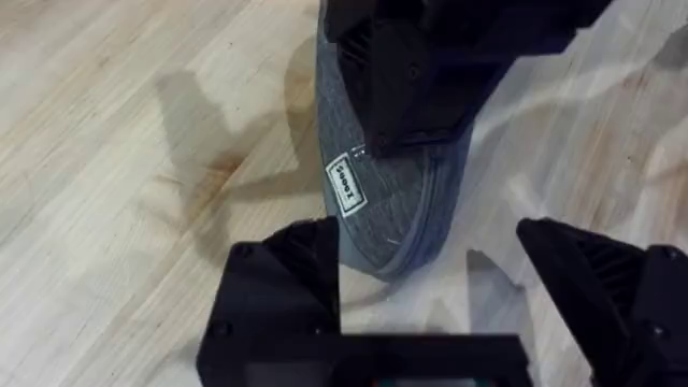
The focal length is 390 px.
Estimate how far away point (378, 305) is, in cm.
26.2
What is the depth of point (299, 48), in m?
0.34
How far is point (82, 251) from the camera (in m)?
0.26
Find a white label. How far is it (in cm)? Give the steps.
Location: (346, 183)
Edge pixels: (335, 159), (355, 210)
Size in the image = sqrt((355 - 335)^2 + (210 - 159)^2) = 55 px
True size ≈ 3.6 cm
Distance = focal length * true size / size in the image = 390 * 3.6 / 55 = 25.5 cm
